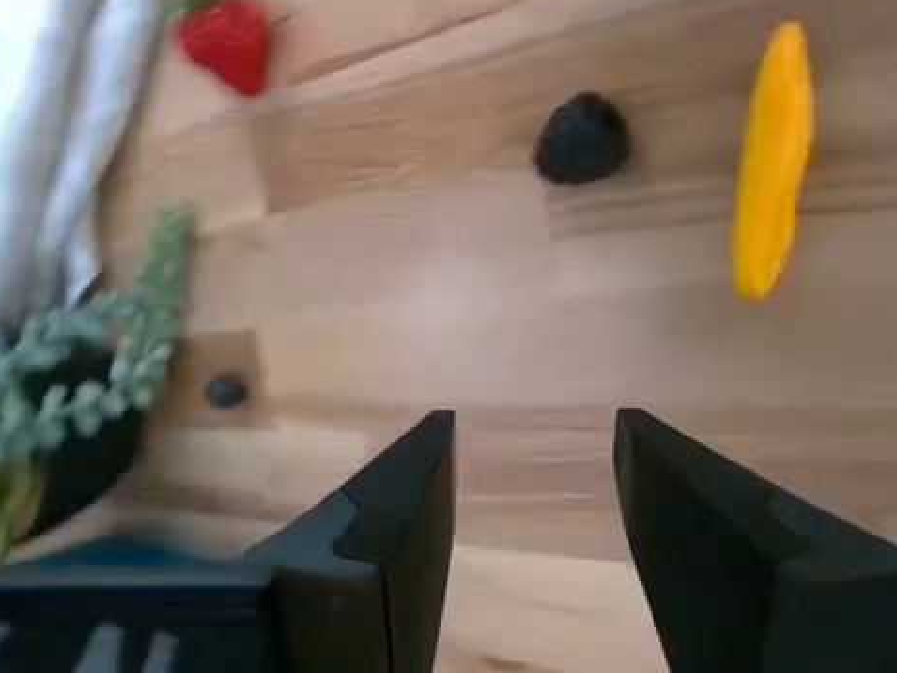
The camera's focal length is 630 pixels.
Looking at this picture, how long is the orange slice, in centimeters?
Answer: roughly 6.7 centimeters
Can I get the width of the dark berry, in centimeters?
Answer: roughly 2.7 centimeters
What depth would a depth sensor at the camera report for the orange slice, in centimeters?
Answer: roughly 15.1 centimeters
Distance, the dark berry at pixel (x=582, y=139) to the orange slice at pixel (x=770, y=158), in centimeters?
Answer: roughly 4.7 centimeters
